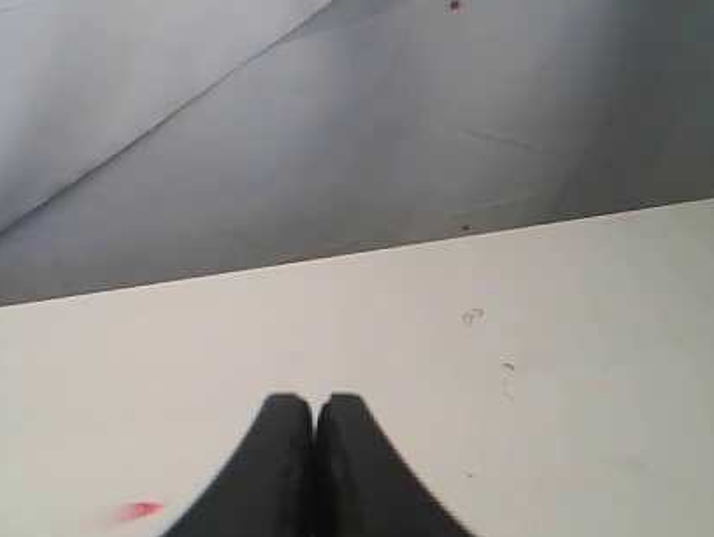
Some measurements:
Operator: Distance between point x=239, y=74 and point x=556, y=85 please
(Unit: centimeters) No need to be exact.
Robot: 32
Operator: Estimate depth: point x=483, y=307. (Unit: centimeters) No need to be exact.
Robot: 61
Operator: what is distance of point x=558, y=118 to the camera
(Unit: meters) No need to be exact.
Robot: 0.91
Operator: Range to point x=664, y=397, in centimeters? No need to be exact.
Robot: 49
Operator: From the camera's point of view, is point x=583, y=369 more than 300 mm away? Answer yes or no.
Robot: yes
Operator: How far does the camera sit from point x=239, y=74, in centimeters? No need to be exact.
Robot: 88
